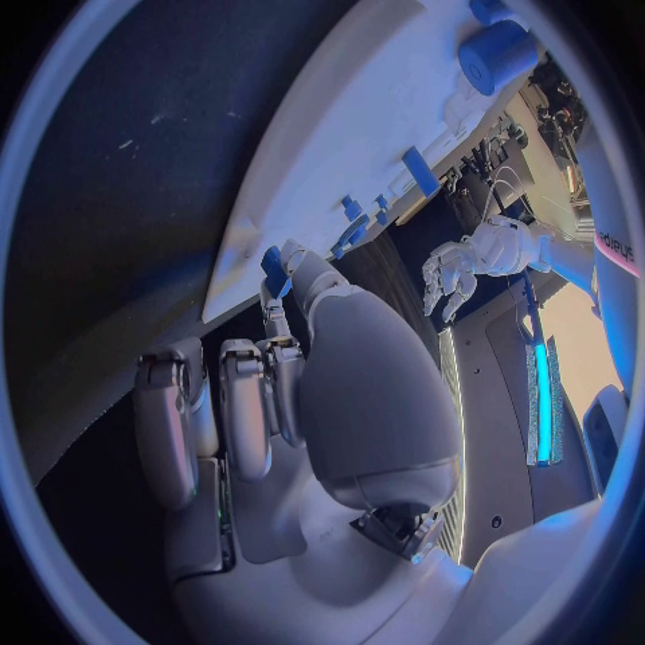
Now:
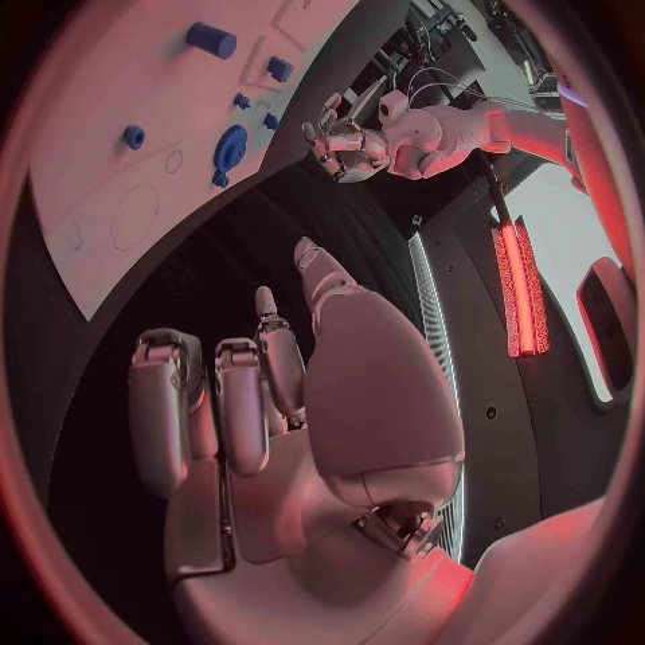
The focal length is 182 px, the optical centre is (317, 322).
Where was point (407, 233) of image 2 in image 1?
[440, 326]
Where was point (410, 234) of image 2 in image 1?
[442, 328]
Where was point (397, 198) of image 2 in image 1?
hidden
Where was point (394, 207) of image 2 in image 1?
hidden
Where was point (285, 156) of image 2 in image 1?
[366, 238]
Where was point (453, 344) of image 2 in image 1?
[469, 444]
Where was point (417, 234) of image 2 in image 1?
[448, 329]
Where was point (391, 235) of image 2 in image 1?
[426, 326]
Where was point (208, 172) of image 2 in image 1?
[333, 243]
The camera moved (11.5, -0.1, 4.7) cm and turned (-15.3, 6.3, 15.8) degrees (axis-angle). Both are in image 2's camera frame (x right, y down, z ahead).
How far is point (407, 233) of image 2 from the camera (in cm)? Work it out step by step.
Same point in image 1: (440, 326)
Lens distortion: too large to triangulate
Depth ≈ 250.4 cm
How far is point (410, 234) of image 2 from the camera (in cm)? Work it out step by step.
Same point in image 1: (442, 328)
Lens distortion: too large to triangulate
Depth ≈ 250.2 cm
